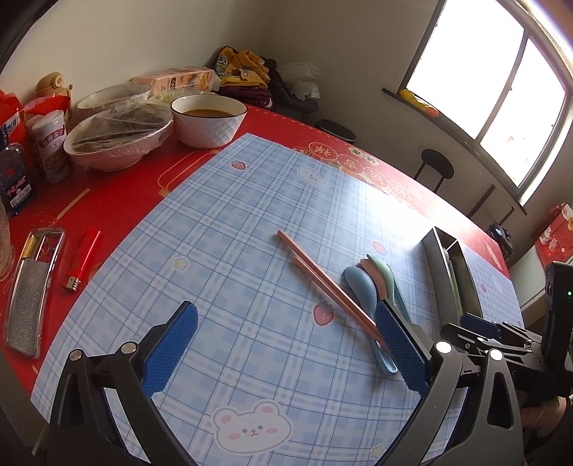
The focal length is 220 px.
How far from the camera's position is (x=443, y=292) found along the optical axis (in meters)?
0.28

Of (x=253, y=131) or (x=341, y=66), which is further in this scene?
(x=341, y=66)

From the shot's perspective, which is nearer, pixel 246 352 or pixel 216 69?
pixel 246 352

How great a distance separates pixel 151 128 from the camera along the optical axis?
0.25 meters

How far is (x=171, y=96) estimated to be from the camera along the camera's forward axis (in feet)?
1.42

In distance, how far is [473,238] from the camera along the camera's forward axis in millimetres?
504

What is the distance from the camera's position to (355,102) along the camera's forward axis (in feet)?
3.42

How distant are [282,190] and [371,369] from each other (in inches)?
11.03

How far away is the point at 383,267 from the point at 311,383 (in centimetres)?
16.5

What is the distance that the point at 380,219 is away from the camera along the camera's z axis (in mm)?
377

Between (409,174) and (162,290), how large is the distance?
1.45m

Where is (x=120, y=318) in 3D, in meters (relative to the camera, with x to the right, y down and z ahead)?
(-0.155, 0.076, 0.156)

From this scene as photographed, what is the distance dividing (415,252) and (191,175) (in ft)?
1.31

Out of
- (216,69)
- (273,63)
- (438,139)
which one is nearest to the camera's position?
(216,69)

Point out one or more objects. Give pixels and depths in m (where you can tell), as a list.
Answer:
- red lighter [82, 260]
- glittery phone case [32, 287]
- pink chopsticks [322, 280]: 0.245 m

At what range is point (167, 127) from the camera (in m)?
0.27

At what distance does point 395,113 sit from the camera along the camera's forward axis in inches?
39.49

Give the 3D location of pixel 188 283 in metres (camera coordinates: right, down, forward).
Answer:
(-0.097, 0.046, 0.204)
